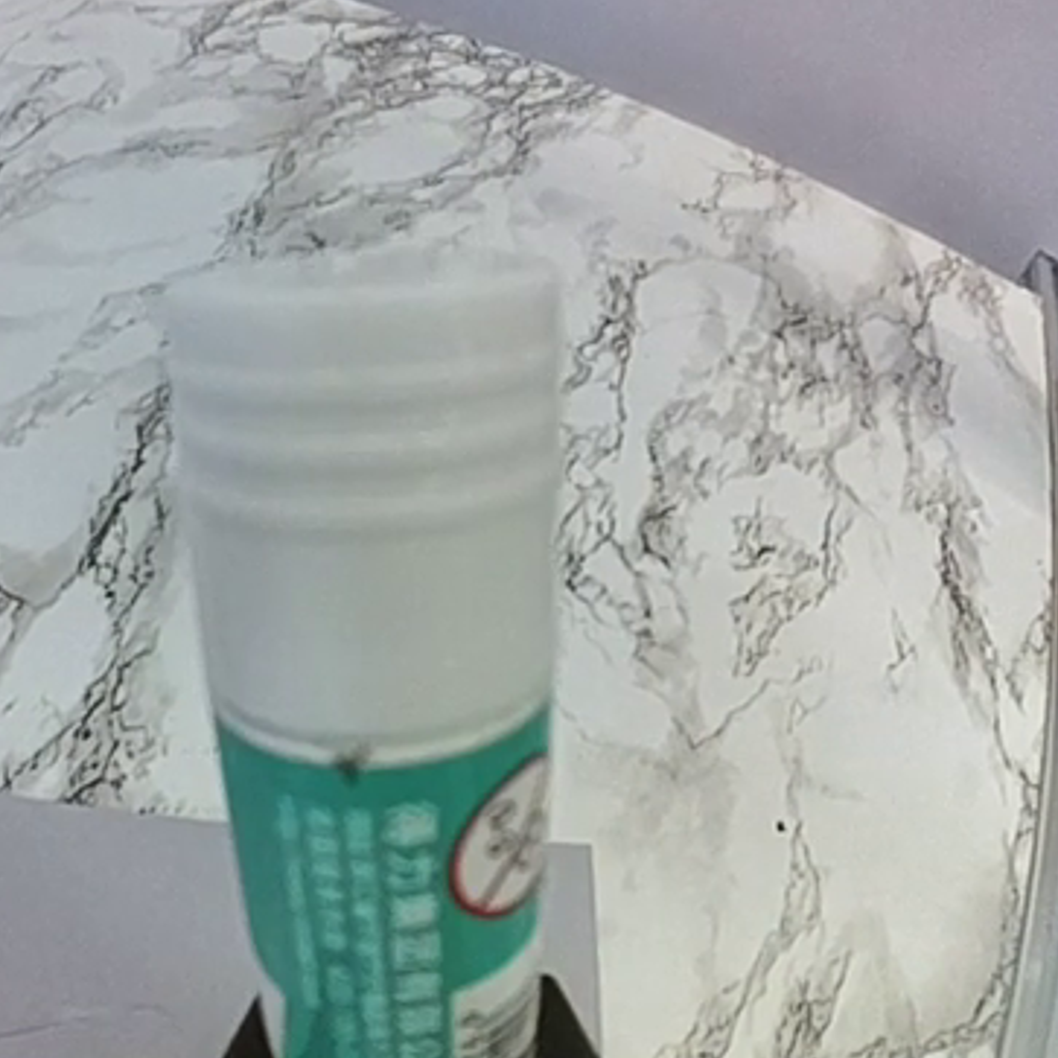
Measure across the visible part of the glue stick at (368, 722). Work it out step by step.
Physical size ≈ 1.7 cm
Edges: (217, 722), (546, 722)
Size in the image = 546 - 217 = 329 px
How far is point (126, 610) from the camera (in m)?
0.275
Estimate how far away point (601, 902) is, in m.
0.241
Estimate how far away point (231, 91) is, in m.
0.461
